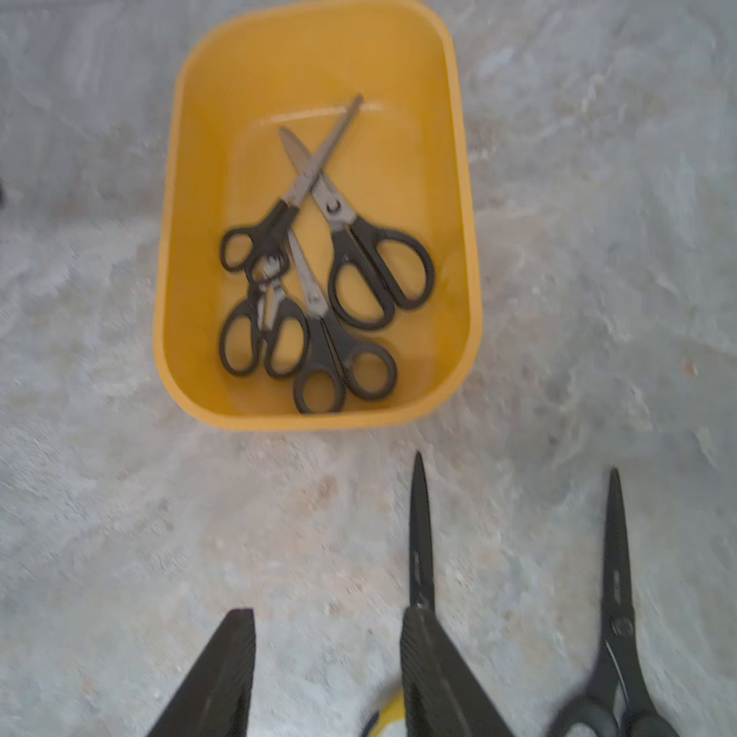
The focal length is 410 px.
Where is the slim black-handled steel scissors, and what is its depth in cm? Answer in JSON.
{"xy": [358, 236], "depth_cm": 28.2}
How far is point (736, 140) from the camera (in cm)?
26.9
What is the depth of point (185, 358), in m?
0.237
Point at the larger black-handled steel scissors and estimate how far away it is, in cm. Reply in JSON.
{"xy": [268, 231], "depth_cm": 29.3}
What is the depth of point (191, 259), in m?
0.258
